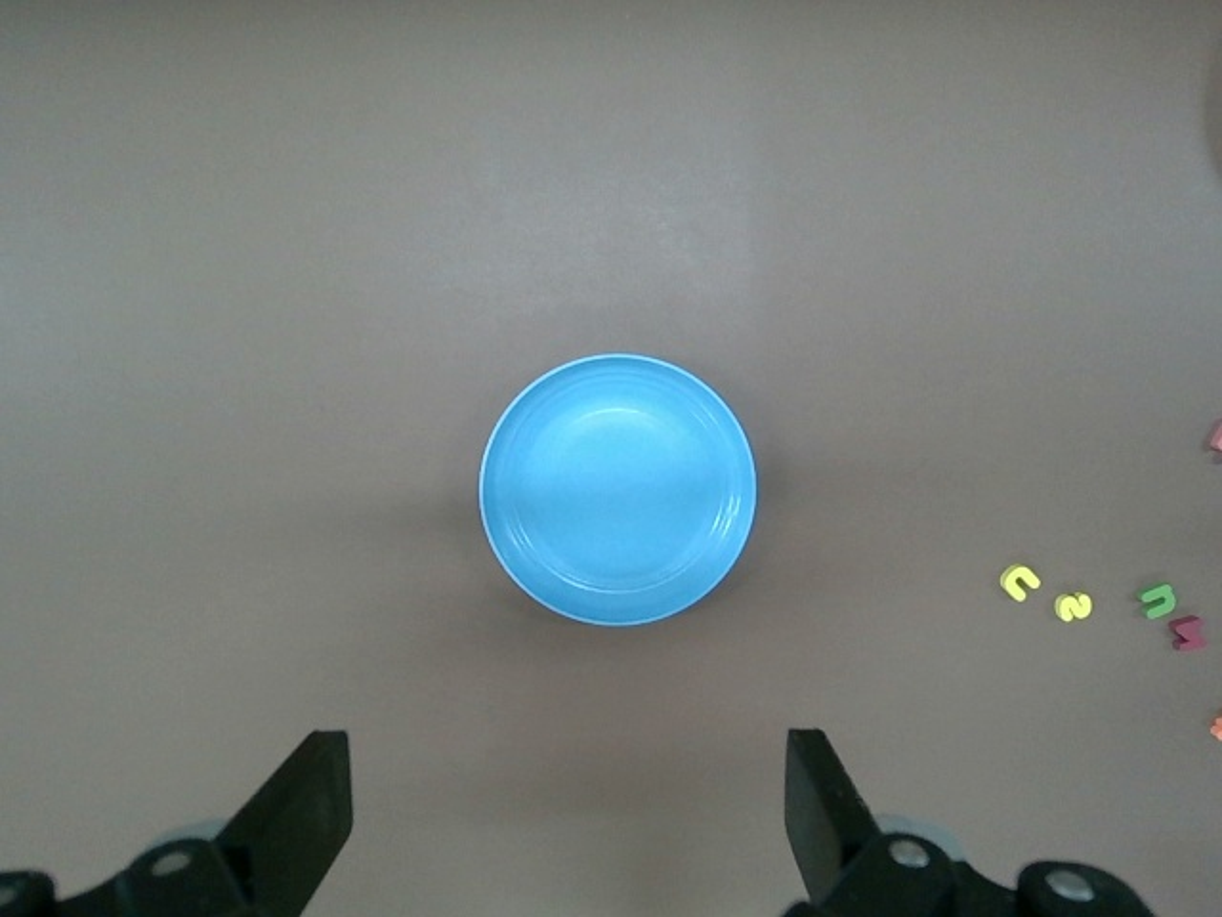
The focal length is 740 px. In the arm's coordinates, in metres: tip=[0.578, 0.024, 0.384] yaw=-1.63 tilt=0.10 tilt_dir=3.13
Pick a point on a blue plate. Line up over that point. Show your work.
Blue plate: at (617, 476)
Where the gripper would land: (600, 454)
Gap right in the picture ≈ 0.013 m
Gap up in the picture ≈ -0.016 m
Picture right, in the arm's axes = (cos(yaw), sin(yaw)) = (cos(-1.63), sin(-1.63)) = (-0.059, -0.998)
Picture up, in the arm's axes = (-sin(yaw), cos(yaw)) = (0.998, -0.059)
Move = gap right × picture right + gap up × picture up = 0.013 × (-0.059, -0.998) + (-0.016) × (0.998, -0.059) = (-0.017, -0.012) m
Target = tip + move = (0.578, 0.024) + (-0.017, -0.012) = (0.561, 0.012) m
Length of the move = √((-0.017)² + (-0.012)²) = 0.021 m
Lined up to begin with (within 0.02 m)? 0.021 ≥ 0.02, so no
